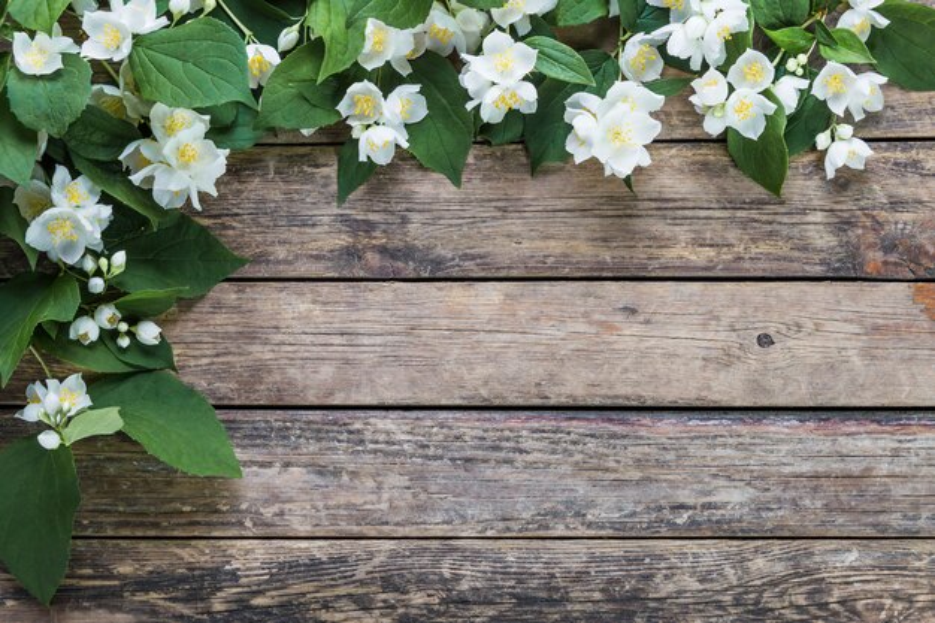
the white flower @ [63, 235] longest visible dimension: 37 millimetres
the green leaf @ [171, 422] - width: 38 millimetres
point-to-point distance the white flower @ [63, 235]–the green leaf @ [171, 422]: 107 millimetres
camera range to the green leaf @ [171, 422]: 836 millimetres
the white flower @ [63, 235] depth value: 811 millimetres
